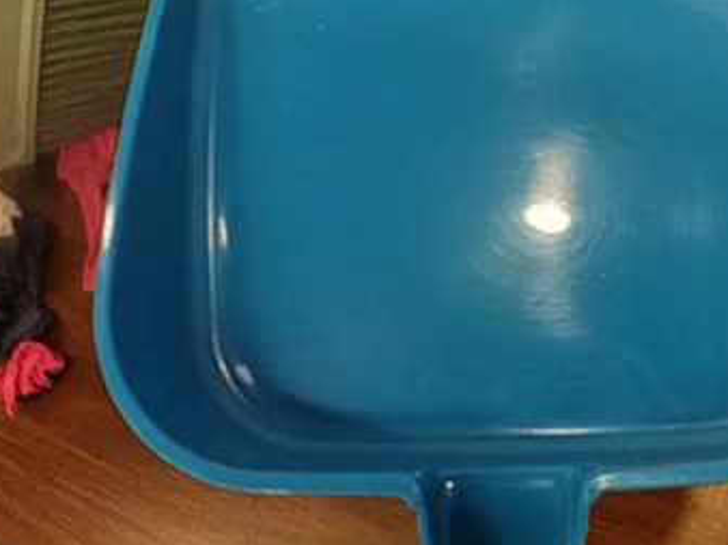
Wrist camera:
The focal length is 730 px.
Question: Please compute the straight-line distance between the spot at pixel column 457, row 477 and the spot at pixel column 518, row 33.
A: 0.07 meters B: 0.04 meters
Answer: A

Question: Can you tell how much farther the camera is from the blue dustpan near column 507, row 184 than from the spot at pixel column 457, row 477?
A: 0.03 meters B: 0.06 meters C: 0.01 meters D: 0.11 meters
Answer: A

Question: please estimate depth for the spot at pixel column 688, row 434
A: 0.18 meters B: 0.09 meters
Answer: B

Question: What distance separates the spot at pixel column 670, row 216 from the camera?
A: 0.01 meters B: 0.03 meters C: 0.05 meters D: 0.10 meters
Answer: D

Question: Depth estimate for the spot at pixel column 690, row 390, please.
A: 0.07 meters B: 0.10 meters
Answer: B

